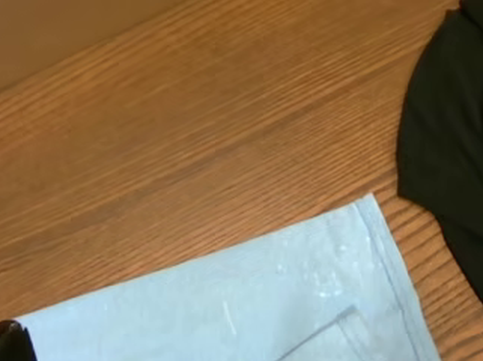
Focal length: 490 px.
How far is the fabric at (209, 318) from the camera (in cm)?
35.3
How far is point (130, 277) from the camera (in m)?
0.37
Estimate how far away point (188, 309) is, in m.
0.35
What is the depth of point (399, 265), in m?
0.35
